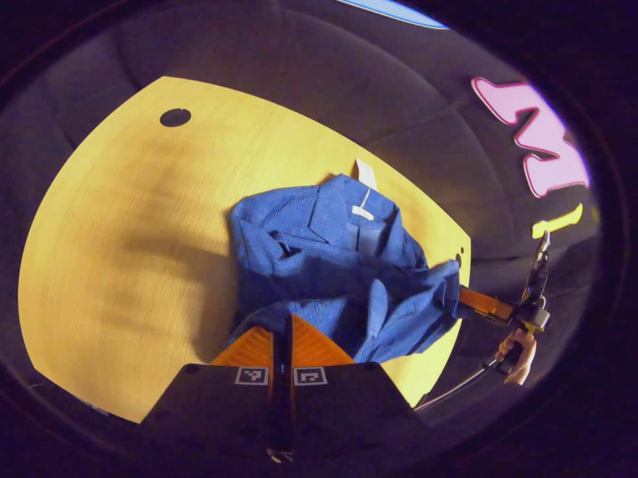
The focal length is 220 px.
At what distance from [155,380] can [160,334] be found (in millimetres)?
97

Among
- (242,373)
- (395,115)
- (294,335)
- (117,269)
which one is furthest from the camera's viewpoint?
(395,115)

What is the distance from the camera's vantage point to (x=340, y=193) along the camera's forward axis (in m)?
0.310

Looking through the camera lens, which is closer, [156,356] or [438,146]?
[156,356]

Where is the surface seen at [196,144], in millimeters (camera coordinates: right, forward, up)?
(-184, 263, 174)

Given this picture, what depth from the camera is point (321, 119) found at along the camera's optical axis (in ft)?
1.079

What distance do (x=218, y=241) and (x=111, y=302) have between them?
0.185 m

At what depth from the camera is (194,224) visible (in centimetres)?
24.8

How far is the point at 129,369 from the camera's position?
0.153m

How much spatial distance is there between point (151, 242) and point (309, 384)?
0.268 metres

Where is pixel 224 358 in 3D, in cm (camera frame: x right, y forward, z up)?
(-4.3, 8.2, -6.8)

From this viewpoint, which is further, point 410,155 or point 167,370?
point 410,155

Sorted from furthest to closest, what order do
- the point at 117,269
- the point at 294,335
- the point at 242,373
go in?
the point at 117,269 → the point at 294,335 → the point at 242,373

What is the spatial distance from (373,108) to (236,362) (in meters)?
0.370

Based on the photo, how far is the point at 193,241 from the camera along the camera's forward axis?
24.3cm

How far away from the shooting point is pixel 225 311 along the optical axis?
246mm

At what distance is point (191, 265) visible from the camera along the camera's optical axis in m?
0.236

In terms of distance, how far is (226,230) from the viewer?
267 millimetres

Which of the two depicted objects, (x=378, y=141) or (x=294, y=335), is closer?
(x=294, y=335)

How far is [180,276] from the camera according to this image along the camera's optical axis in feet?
0.743

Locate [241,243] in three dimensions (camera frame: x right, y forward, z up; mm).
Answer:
(-88, 230, -6)

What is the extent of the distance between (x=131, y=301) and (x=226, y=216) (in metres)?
0.190

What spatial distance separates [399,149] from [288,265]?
29.7cm
